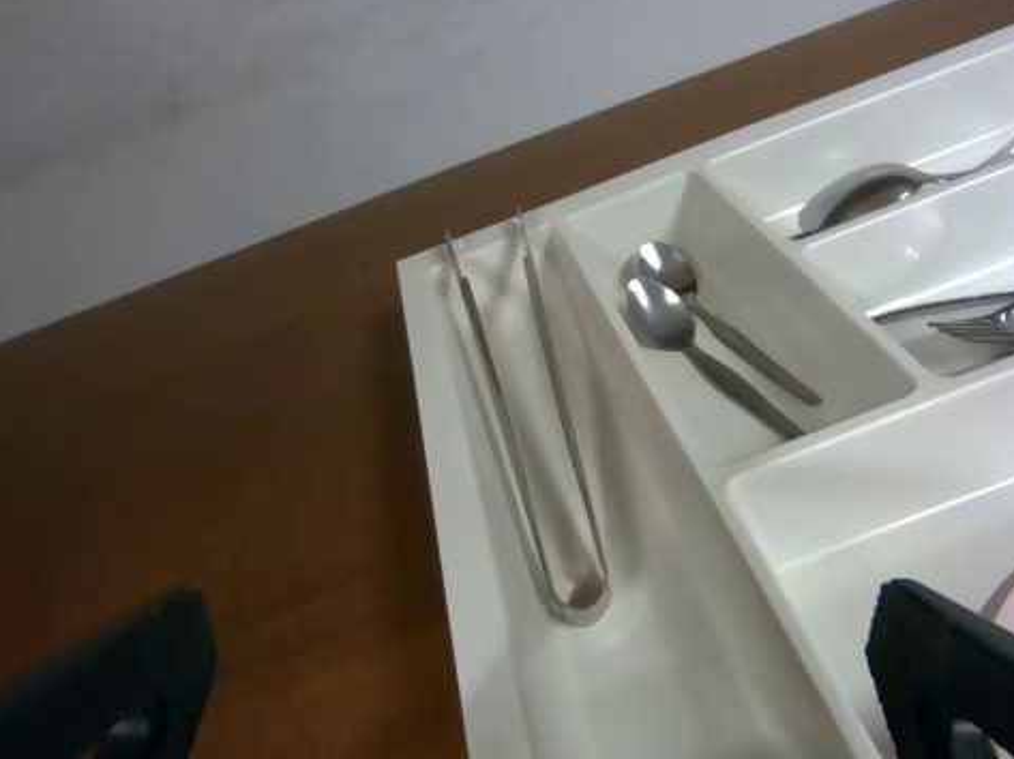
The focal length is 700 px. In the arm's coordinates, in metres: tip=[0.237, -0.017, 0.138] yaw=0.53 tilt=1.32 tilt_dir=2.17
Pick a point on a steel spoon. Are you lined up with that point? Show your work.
Steel spoon: pixel (665, 264)
Where the gripper would land if lowered straight down: below the image
Error right in the image: about 0.030 m
Error up in the image: about 0.289 m
Image right, in the arm's axes = (cos(yaw), sin(yaw)) = (cos(0.53), sin(0.53)) = (0.863, 0.506)
Image up, in the arm's axes = (-sin(yaw), cos(yaw)) = (-0.506, 0.863)
Move = error right * image right + error up * image up = 0.030 * (0.863, 0.506) + 0.289 * (-0.506, 0.863) = (-0.120, 0.265) m
Target = tip + move = (0.237, -0.017) + (-0.120, 0.265) = (0.117, 0.248) m
Length of the move = sqrt((-0.120)^2 + 0.265^2) = 0.291 m
Lined up (within 0.02 m)? 0.291 >= 0.02, so no
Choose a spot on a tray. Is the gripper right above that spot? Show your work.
Tray: pixel (970, 457)
Where the gripper would land if lowered straight down: below the image
Error right in the image: about 0.118 m
Error up in the image: about 0.116 m
Image right, in the arm's axes = (cos(yaw), sin(yaw)) = (cos(0.53), sin(0.53)) = (0.863, 0.506)
Image up, in the arm's axes = (-sin(yaw), cos(yaw)) = (-0.506, 0.863)
Move = error right * image right + error up * image up = 0.118 * (0.863, 0.506) + 0.116 * (-0.506, 0.863) = (0.043, 0.160) m
Target = tip + move = (0.237, -0.017) + (0.043, 0.160) = (0.280, 0.143) m
Length of the move = sqrt(0.043^2 + 0.160^2) = 0.166 m
Lined up (within 0.02 m)? 0.166 >= 0.02, so no
